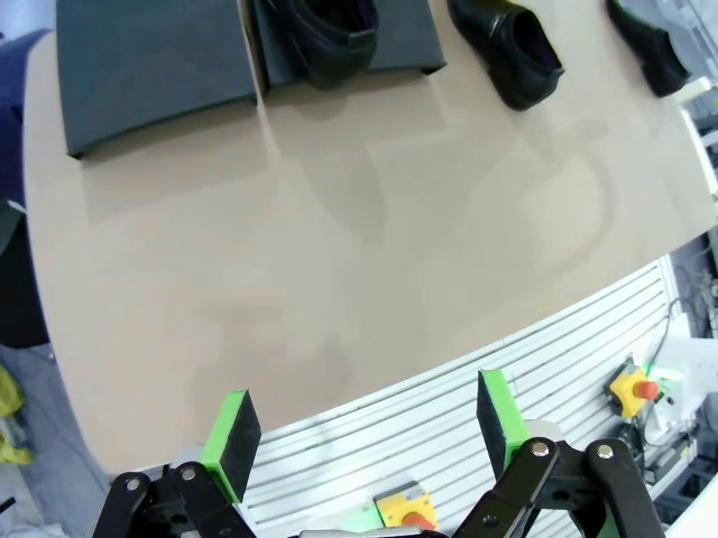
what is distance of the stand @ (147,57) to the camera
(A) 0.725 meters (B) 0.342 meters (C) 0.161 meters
B
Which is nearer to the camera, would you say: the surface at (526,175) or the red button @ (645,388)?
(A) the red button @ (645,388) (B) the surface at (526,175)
B
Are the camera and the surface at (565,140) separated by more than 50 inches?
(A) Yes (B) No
B
